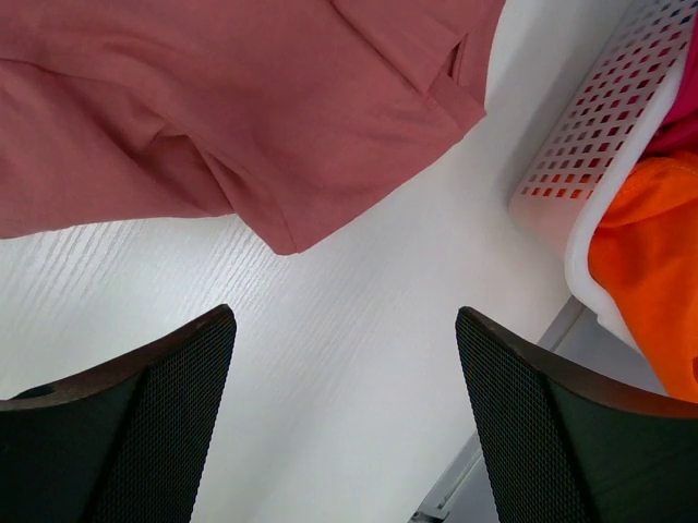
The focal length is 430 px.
**Question:** how far away is point x=525, y=390 from the camera in this shot
In mm, please. Roughly is fine.
**Answer:** 92mm

**Question:** Is point x=144, y=337 nearer the camera than point x=232, y=453 is? (Y/N)
**Answer:** Y

**Question:** Quick one: depth of point x=115, y=224? In mm, please. Roughly is fine.
**Answer:** 241mm

**Question:** Depth of point x=470, y=173 from the viewer? In mm, please. Roughly is fine.
**Answer:** 310mm

**Question:** Point x=232, y=461 is less than 600mm from camera, true? (Y/N)
**Answer:** Y

**Question:** What is the distance between the camera and point x=135, y=472? In mm, please. Roughly is fine.
**Answer:** 83mm

